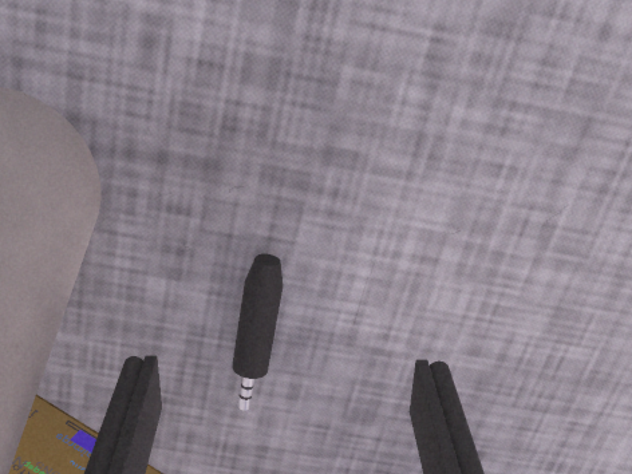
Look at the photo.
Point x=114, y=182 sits 7 inches from the camera.
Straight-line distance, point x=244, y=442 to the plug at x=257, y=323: 2 inches.
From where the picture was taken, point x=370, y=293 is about 7 inches away.
